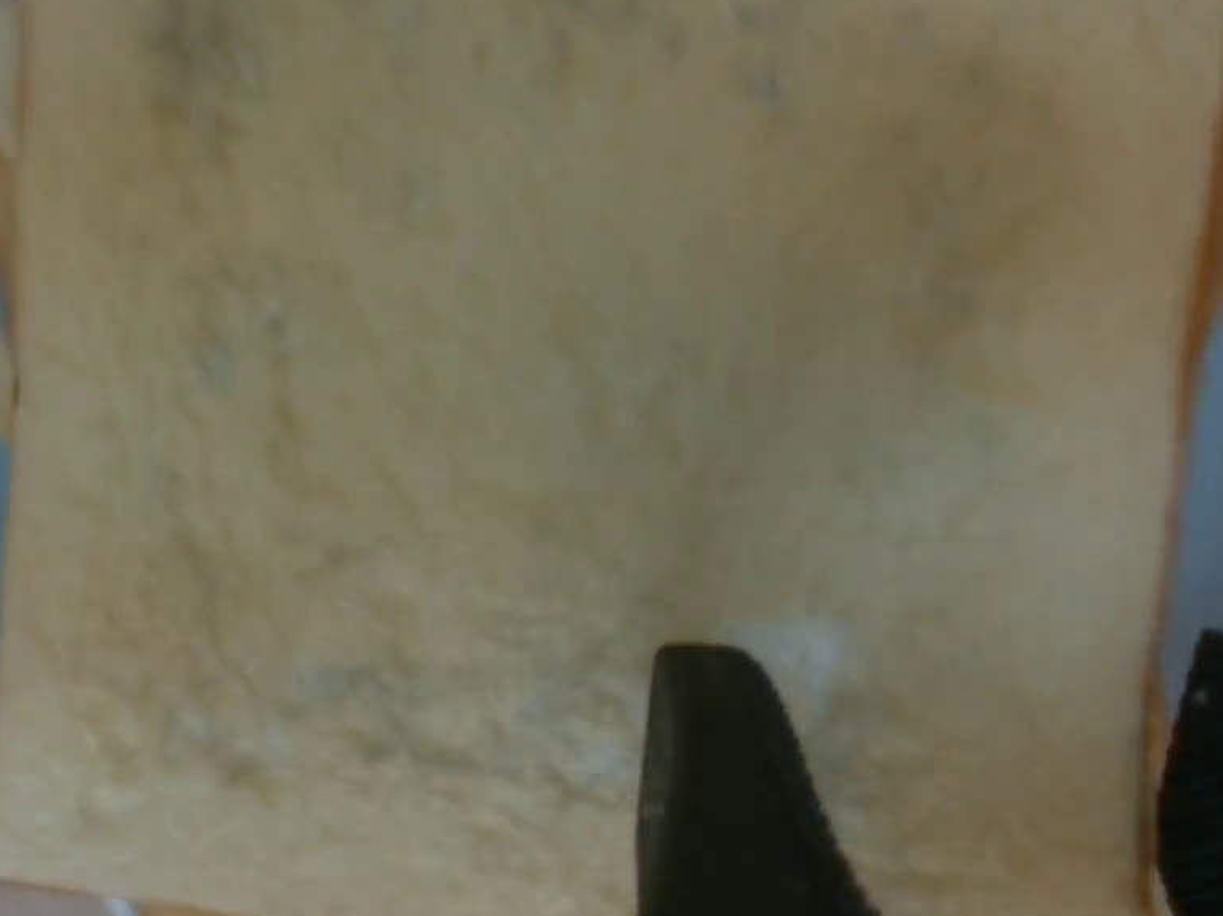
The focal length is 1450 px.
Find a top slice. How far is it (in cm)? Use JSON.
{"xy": [588, 281], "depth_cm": 14.0}
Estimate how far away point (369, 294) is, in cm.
14.3
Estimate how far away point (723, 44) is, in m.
0.137
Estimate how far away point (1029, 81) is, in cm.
13.2
